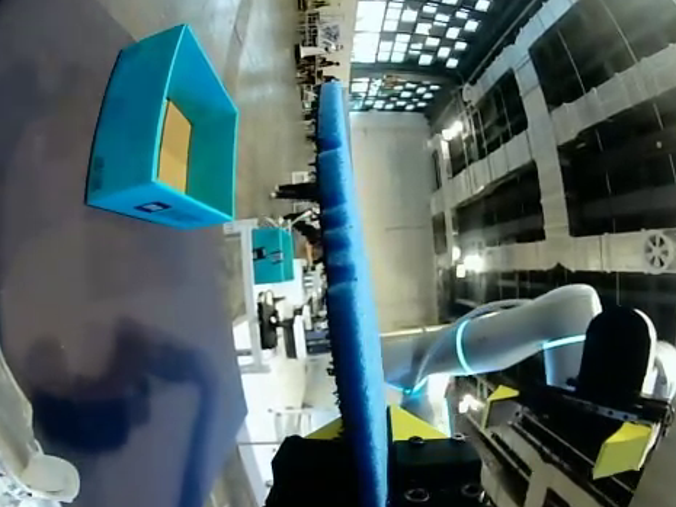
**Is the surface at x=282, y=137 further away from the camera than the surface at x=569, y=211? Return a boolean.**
True

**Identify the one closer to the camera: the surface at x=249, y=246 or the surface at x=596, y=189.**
The surface at x=249, y=246

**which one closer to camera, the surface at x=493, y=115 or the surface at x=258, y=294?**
The surface at x=258, y=294

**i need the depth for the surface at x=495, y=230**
6.93 m

